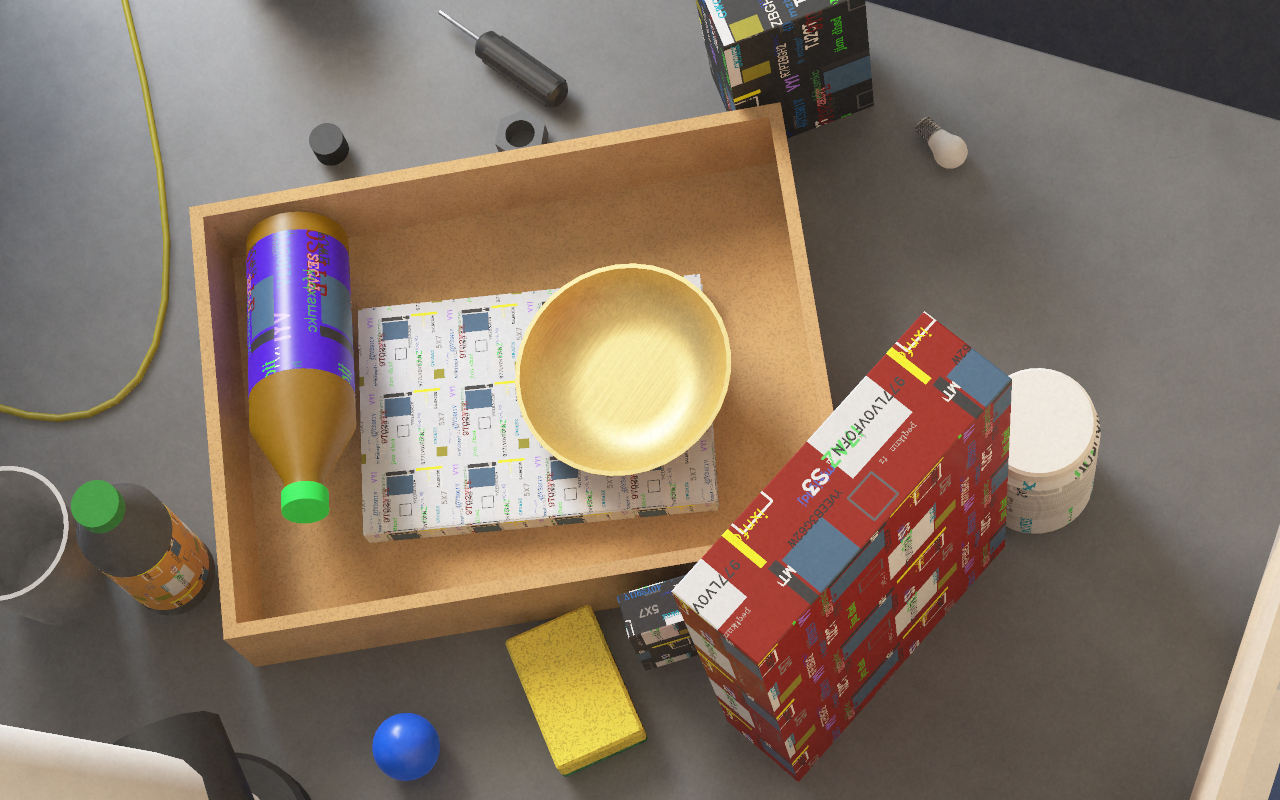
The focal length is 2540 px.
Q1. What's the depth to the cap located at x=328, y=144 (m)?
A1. 1.76

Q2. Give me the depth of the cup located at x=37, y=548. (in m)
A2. 1.70

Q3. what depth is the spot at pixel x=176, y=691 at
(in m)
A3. 1.66

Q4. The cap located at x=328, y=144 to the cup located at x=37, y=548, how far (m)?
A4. 0.34

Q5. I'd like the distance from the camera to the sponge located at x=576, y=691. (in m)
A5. 1.60

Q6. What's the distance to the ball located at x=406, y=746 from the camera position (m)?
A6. 1.59

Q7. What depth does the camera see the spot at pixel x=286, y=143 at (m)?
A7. 1.79

